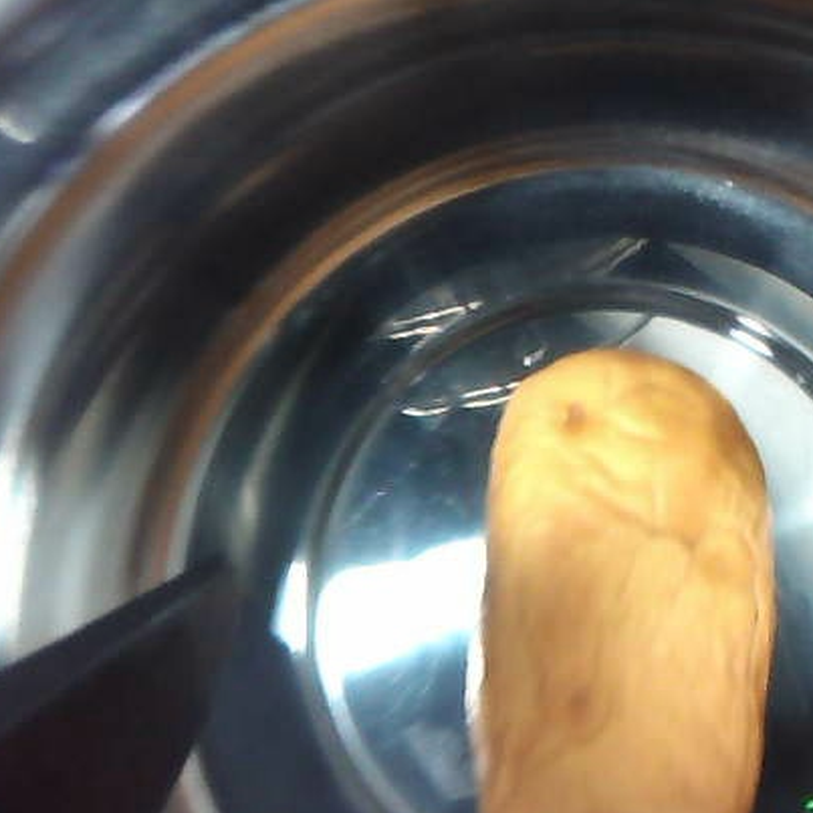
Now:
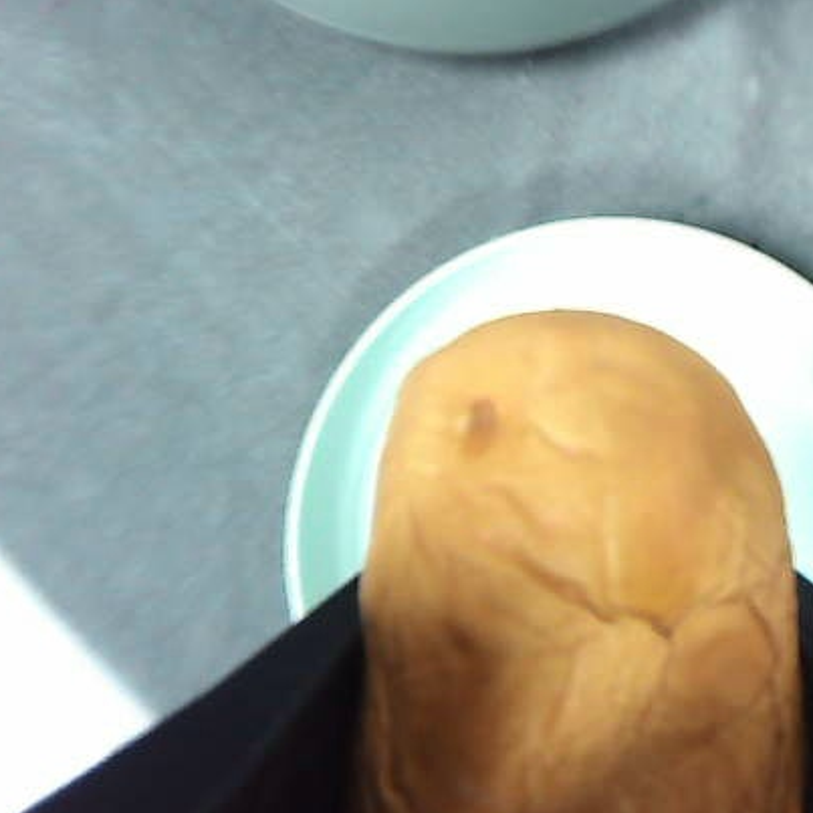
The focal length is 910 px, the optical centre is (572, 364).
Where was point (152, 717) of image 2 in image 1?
out of view
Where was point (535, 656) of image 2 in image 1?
moved
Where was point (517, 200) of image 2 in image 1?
out of view
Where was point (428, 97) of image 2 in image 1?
out of view
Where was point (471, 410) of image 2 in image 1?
moved
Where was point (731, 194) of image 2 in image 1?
out of view
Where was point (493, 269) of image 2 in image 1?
out of view
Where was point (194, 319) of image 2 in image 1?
out of view
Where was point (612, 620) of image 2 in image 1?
moved
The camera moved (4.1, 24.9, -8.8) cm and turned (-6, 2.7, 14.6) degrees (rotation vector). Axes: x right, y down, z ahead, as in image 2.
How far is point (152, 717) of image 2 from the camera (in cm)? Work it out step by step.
Match in image 1: out of view, so can't triangulate
Estimated depth ≈ 30.6 cm
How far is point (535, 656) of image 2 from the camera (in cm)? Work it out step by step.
Match in image 1: it moved, so can't triangulate
Estimated depth ≈ 8.1 cm
